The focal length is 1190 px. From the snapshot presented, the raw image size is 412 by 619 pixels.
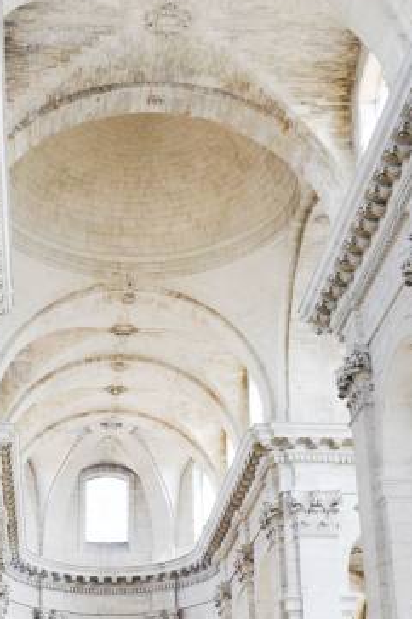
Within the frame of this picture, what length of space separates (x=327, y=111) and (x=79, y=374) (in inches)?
615

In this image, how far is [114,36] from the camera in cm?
2295

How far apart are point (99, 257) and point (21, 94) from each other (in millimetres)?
7950

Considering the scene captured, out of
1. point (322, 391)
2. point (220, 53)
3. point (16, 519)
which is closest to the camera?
point (220, 53)

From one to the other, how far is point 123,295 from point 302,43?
10738 millimetres

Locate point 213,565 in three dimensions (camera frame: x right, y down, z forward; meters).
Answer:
(0.26, 8.51, 39.09)

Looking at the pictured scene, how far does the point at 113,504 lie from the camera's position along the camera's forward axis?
44.4 meters

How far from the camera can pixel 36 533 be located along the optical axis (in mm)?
41829

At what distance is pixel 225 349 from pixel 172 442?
1138 centimetres

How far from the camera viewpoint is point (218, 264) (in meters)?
30.4

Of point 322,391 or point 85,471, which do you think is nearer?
point 322,391

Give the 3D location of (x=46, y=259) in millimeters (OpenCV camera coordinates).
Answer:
(-3987, -1249, 29656)

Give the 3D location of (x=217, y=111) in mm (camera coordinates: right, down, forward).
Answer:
(208, -4043, 24708)

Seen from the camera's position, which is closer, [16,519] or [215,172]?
[215,172]

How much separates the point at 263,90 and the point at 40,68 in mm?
4300

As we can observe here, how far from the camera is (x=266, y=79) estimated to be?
74.8 ft

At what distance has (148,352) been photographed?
34.9 m

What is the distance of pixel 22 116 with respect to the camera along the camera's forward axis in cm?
2335

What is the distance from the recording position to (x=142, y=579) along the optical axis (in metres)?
41.5

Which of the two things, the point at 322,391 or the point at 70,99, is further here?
the point at 322,391

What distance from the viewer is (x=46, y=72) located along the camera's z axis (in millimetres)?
23169

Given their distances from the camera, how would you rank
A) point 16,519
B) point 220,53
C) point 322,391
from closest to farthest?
point 220,53
point 322,391
point 16,519

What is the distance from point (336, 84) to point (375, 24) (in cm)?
432
